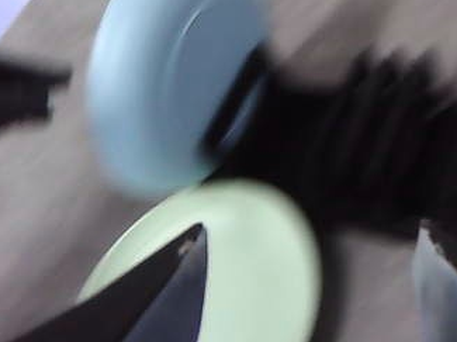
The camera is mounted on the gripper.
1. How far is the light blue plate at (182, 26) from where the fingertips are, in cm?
29.5 cm.
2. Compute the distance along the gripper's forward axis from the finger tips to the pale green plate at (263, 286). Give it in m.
0.265 m.
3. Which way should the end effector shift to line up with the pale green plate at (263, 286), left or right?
Left.
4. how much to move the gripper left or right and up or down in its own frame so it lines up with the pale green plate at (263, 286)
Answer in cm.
Left: 3.5 cm and down: 20.6 cm.
